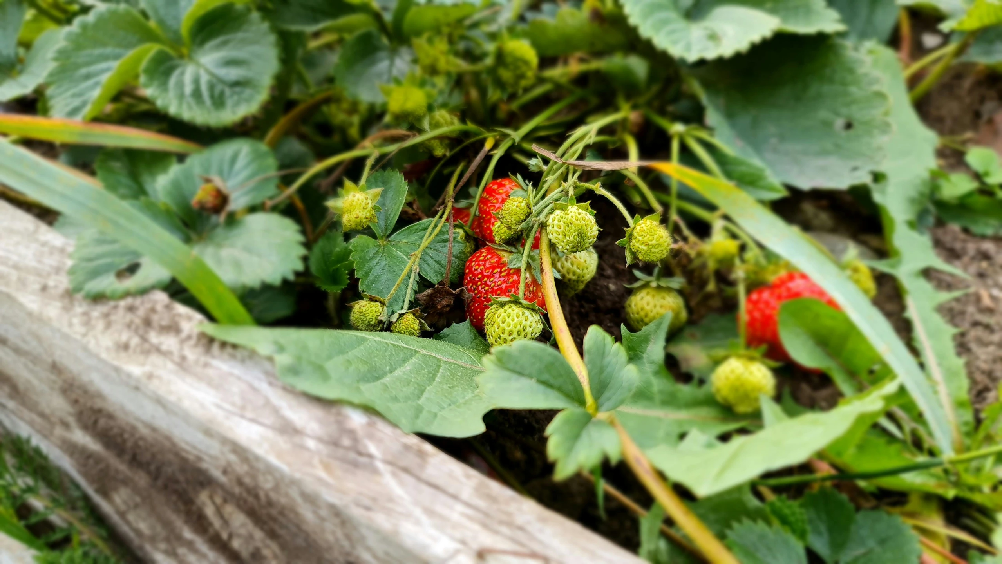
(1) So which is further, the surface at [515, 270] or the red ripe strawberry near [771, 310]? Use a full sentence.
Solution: Between the surface at [515, 270] and the red ripe strawberry near [771, 310], the one lying at greater depth is the red ripe strawberry near [771, 310].
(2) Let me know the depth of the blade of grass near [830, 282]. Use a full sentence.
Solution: The depth of the blade of grass near [830, 282] is 9.3 inches.
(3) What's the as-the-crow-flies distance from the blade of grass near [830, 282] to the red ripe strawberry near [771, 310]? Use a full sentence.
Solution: The distance separating the blade of grass near [830, 282] and the red ripe strawberry near [771, 310] is roughly 1.3 inches.
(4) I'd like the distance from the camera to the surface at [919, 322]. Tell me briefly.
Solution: The surface at [919, 322] is at a depth of 11.5 inches.
